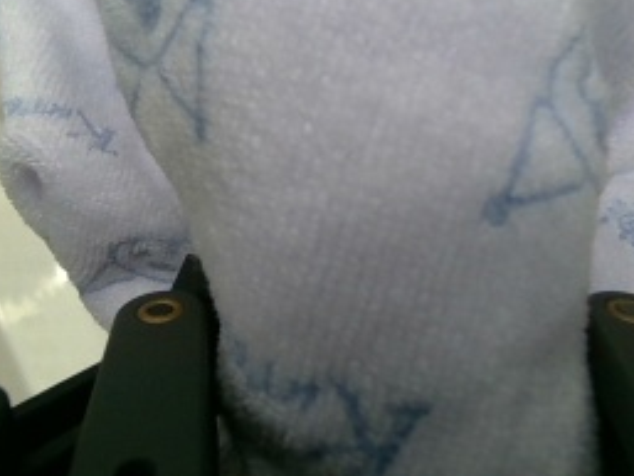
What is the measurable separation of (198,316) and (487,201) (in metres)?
0.043

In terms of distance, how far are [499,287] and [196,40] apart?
0.047m

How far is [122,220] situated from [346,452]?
0.054 m

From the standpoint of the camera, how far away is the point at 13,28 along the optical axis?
0.300ft

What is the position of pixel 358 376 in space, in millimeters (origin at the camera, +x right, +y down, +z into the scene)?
(5, 17, 66)

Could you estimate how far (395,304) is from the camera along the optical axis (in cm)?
6.3

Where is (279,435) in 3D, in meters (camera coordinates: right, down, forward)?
(-0.005, 0.026, 0.072)

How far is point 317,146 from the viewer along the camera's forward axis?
0.061 m

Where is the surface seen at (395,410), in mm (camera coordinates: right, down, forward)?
(10, 21, 67)

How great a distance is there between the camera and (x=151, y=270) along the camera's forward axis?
9.9 cm

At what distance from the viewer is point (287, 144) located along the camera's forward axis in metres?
0.062

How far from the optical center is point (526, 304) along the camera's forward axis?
0.065 meters

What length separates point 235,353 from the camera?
0.240 ft

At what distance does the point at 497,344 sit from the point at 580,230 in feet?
0.058

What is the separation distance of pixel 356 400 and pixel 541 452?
0.078ft

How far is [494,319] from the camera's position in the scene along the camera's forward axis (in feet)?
0.211

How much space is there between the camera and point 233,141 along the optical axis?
6.4 centimetres
